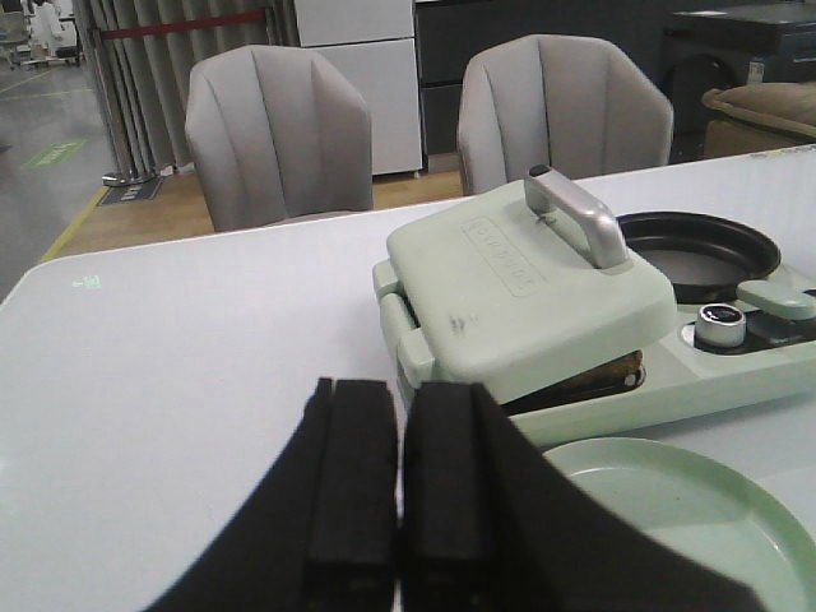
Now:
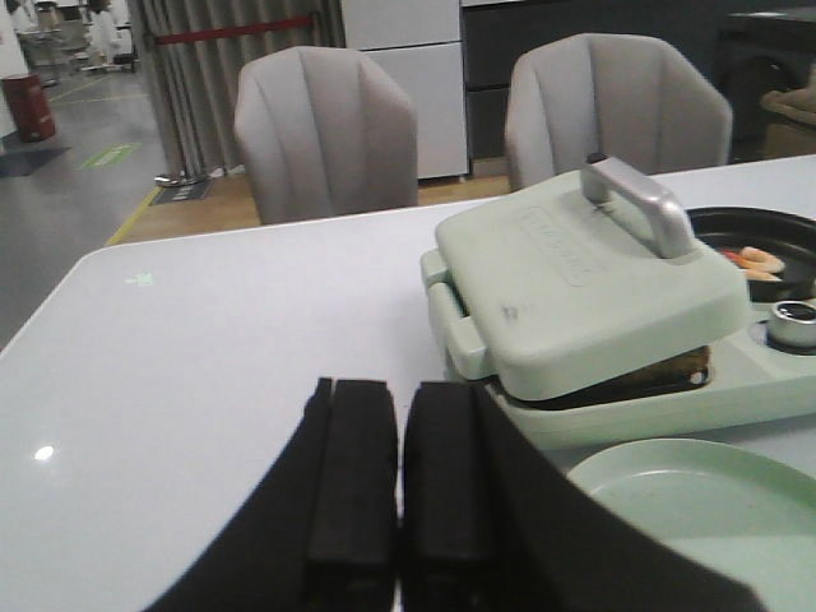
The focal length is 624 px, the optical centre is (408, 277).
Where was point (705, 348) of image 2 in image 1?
[638, 352]
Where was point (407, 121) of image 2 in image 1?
[361, 121]
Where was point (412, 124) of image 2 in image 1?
[366, 124]
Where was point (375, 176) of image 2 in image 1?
[330, 176]
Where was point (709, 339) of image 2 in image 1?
[641, 344]
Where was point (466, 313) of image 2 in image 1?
[416, 324]
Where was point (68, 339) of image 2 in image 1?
[19, 355]
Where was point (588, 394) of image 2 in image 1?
[529, 400]
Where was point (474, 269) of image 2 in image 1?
[424, 280]
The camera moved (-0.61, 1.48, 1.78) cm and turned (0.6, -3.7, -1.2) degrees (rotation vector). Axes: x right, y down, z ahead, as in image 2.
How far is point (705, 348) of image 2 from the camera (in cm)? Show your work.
Match in image 1: (638, 352)
Lens distortion: small
Corrected for the turn = (638, 352) rotated by (-0.6, 3.7, 1.2) degrees = (684, 366)
Shift in x = 684 − 705 = -21 px
Pixels from centre = 684 − 408 = 276 px
Depth = (focal length × move right − pixels from centre × move ahead) / shift = (624 × (-0.61) − 276 × 1.78) / (-21) = (-380.64 − 491.28) / (-21) = -871.92 / (-21) = 41.5 cm
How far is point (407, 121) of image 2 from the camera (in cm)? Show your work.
Match in image 1: (361, 121)
Lens distortion: small
Corrected for the turn = (361, 121) rotated by (-0.6, 3.7, 1.2) degrees = (405, 128)
Shift in y = 128 − 121 = 7 px, too small to triangulate
Depth by eye ≈ 167.5 cm
